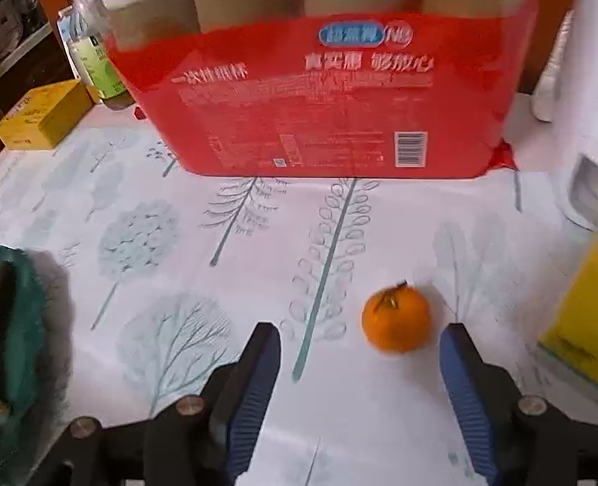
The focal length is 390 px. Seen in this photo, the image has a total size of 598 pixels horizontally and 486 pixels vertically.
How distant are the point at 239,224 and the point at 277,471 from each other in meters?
0.182

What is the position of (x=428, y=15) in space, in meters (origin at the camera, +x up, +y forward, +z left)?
(0.116, 0.161, -0.062)

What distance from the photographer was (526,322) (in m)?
0.204

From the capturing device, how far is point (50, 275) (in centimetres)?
31.2

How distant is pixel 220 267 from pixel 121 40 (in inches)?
6.92

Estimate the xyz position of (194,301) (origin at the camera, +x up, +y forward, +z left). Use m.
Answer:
(-0.042, 0.265, 0.076)

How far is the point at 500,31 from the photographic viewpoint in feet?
0.528

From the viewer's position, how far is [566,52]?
20.2 cm

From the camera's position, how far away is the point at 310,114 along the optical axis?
0.785 feet

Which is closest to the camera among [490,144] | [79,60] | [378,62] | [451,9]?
[451,9]

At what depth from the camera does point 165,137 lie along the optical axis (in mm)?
298

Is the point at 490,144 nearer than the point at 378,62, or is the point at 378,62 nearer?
the point at 378,62

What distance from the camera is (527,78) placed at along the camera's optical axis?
1.049ft

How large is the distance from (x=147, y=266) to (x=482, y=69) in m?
0.277

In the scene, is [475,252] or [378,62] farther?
[475,252]

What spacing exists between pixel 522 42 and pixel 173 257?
287 millimetres

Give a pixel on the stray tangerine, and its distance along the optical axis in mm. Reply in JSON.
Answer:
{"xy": [396, 318], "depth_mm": 196}

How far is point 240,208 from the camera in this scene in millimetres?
307
